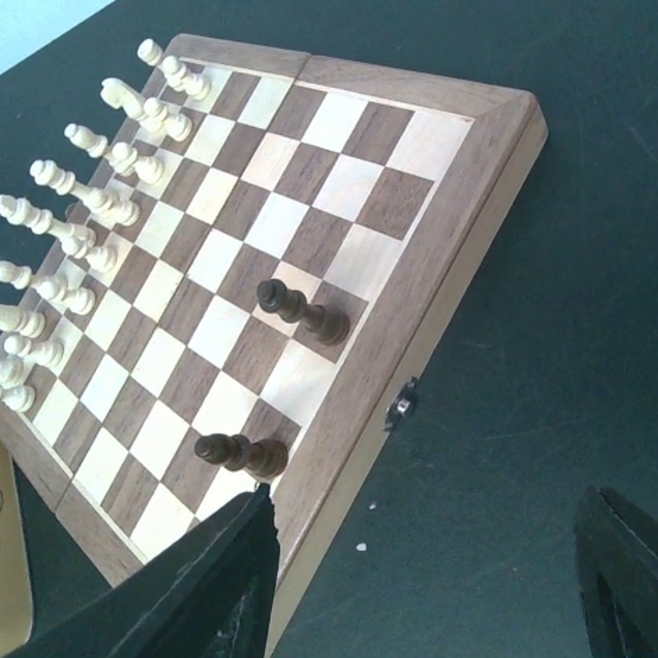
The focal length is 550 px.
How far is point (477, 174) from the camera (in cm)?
23.3
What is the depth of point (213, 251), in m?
0.29
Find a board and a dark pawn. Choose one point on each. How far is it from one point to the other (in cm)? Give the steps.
Board: at (357, 183), depth ≈ 26.2 cm
Dark pawn: at (329, 325), depth ≈ 23.1 cm
Difference in the image plane ≈ 6.9 cm
Depth difference = 26.2 - 23.1 = 3.1 cm
Total distance = √(difference in the image plane² + depth difference²) = √(6.9² + 3.1²) = 7.6 cm
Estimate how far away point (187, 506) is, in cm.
25.1
